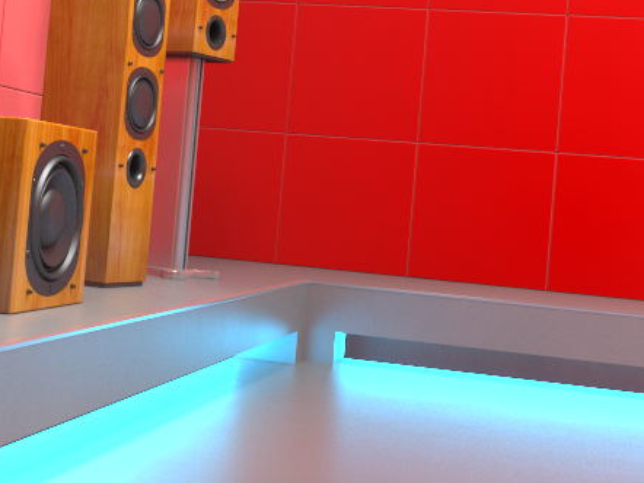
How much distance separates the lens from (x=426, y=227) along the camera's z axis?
190 inches

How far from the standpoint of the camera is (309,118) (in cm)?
490

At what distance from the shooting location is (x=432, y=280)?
4797 mm

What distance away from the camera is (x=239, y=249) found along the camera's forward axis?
16.3 ft

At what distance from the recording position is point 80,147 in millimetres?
2581

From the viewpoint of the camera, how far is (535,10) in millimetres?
4731

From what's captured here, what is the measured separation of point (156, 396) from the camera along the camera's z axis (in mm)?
3134

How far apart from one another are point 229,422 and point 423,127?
2.18 m

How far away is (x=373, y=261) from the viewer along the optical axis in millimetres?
4859

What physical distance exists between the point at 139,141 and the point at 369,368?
124cm

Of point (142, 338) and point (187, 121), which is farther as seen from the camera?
point (187, 121)

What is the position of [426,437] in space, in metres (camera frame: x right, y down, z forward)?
(0.23, 0.43, 2.95)

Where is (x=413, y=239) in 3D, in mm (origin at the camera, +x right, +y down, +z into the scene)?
(333, -11, 4828)

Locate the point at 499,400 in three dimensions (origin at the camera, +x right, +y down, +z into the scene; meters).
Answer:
(0.48, 0.43, 3.63)

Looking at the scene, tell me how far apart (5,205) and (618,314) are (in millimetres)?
2168

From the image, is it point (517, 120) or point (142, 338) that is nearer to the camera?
point (142, 338)

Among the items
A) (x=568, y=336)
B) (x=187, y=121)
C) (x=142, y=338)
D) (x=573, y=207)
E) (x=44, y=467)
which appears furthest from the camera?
(x=573, y=207)

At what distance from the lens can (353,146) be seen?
4.87 meters

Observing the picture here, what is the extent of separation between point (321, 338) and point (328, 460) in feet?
4.98

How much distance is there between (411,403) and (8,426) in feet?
5.40

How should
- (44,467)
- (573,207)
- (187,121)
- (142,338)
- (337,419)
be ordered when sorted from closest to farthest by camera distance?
(44,467), (142,338), (337,419), (187,121), (573,207)

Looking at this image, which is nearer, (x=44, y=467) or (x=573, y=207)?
(x=44, y=467)

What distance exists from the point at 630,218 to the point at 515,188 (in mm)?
411
